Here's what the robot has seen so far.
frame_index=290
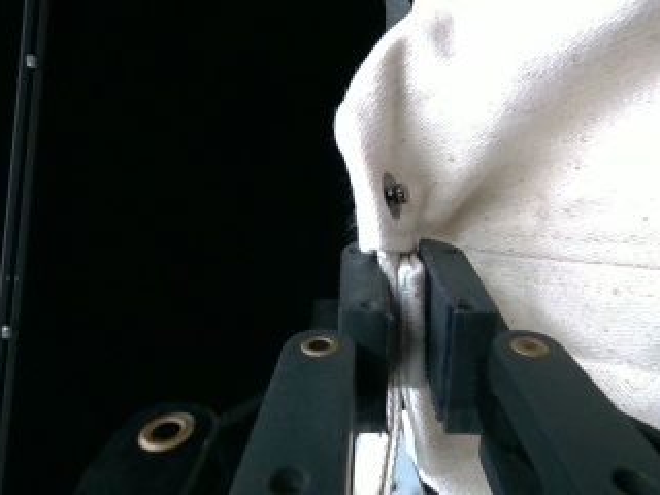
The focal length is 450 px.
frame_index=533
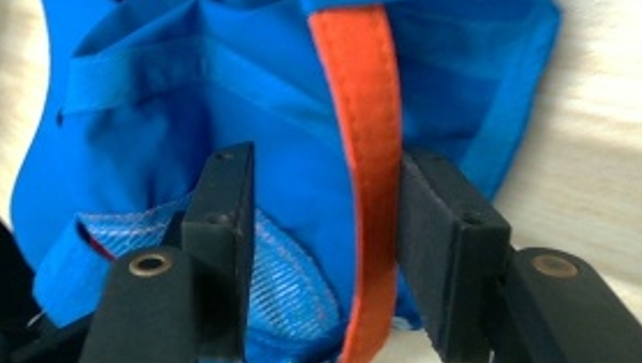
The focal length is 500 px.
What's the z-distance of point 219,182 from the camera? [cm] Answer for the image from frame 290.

105.1

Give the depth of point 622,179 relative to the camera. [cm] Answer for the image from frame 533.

10.3

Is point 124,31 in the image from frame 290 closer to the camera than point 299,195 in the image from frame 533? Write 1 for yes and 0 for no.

0

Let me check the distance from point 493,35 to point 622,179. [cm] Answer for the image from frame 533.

3.9

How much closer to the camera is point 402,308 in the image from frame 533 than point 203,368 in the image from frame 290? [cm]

99.4

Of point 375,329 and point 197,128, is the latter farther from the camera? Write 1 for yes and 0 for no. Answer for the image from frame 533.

1

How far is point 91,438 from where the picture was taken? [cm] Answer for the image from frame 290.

102.2

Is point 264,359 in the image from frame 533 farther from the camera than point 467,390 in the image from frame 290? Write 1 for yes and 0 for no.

1

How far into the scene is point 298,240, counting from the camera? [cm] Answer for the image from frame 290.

116.4

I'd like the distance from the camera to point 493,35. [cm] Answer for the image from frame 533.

9.5

